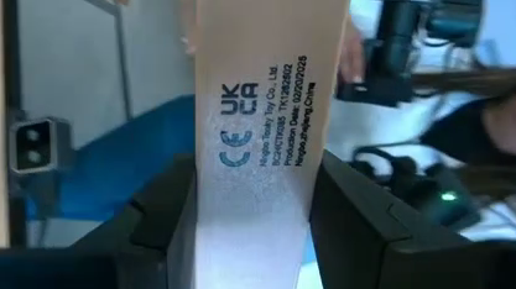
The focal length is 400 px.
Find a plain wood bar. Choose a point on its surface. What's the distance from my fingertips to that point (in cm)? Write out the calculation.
Where the fingertips would meet: at (252, 172), depth ≈ 11.0 cm
Plain wood bar: at (269, 62), depth ≈ 7.9 cm
Forward = object depth - fingertip depth = 7.9 - 11.0 = -3.1 cm
Right of the fingertips ≈ 0.0 cm
Down from the fingertips ≈ -2.7 cm
Total distance = √(forward² + right² + down²) = √((-3.1)² + 0.0² + (-2.7)²) = 4.1 cm
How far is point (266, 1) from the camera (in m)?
0.073
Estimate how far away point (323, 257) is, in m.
0.088
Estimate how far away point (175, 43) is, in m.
3.154
